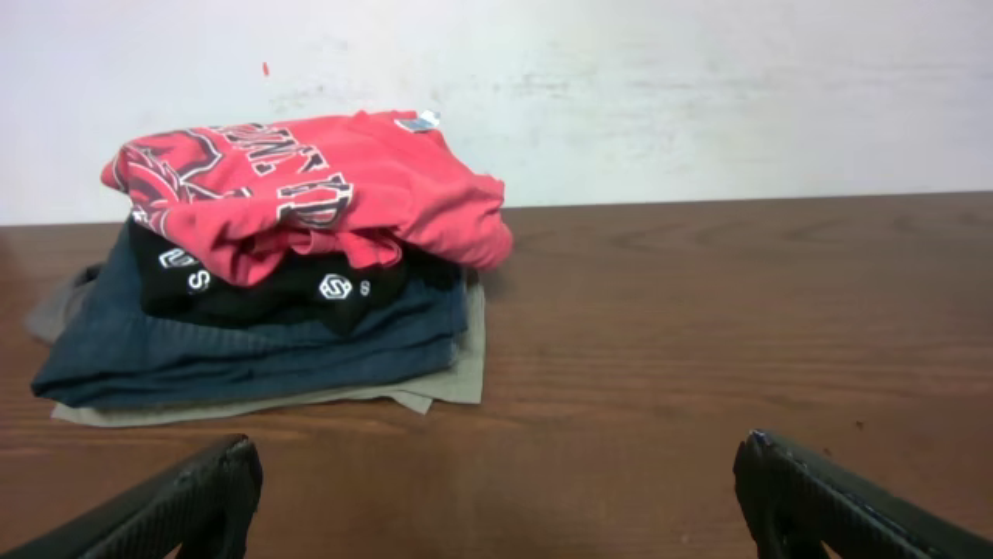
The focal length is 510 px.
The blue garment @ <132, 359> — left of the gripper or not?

Yes

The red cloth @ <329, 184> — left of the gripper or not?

Yes

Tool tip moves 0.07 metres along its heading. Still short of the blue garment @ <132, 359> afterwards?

Yes

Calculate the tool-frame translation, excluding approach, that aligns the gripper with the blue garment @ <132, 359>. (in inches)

8.2 inches to the left, 3.6 inches down

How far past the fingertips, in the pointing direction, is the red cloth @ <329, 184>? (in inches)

Roughly 9.1 inches

